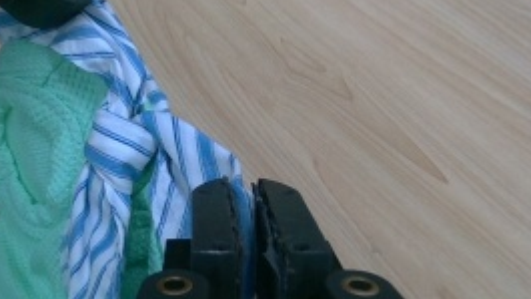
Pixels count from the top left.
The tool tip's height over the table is 10.4 cm.
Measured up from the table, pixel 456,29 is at 0.0 cm.
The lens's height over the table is 20.7 cm.
